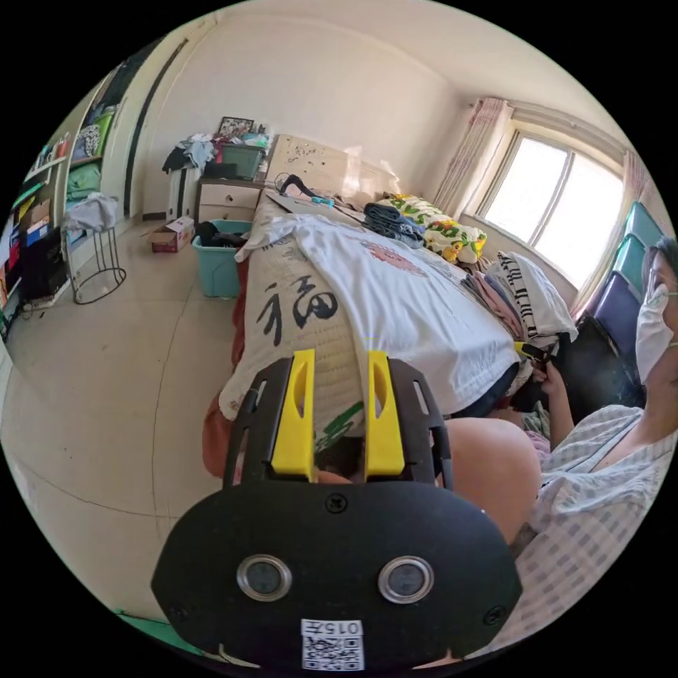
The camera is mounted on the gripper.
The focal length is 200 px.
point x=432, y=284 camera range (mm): 580
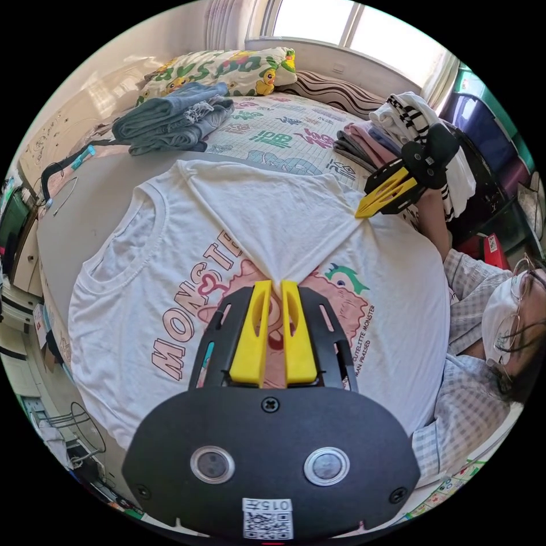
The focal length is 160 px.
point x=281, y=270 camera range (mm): 243
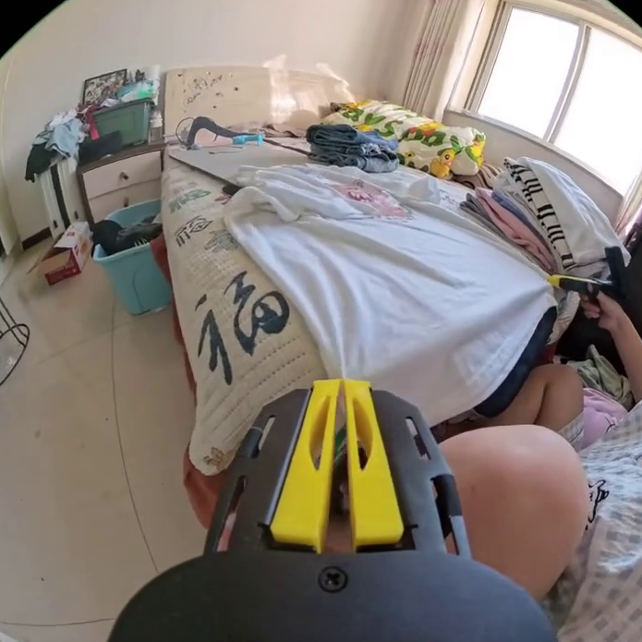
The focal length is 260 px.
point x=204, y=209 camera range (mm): 528
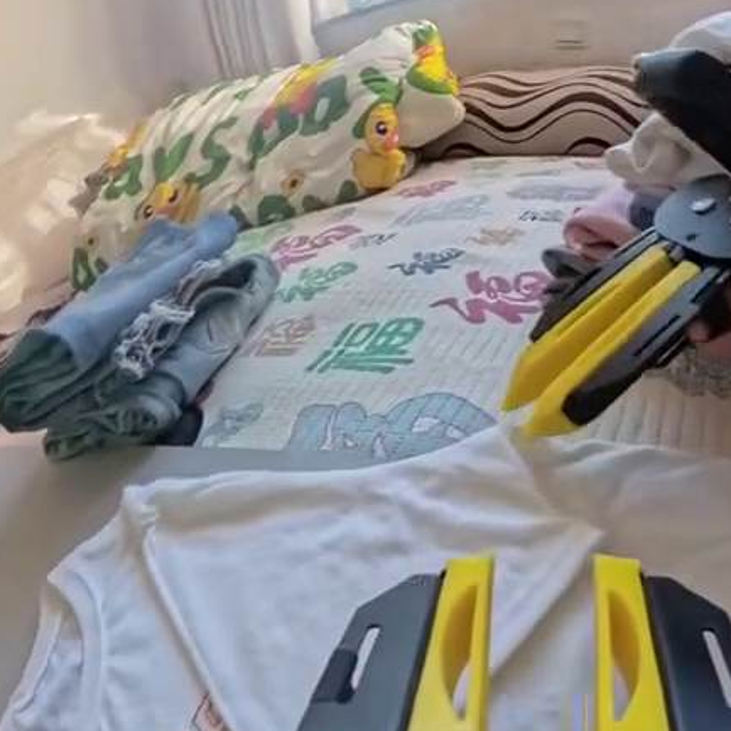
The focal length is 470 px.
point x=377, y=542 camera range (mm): 310
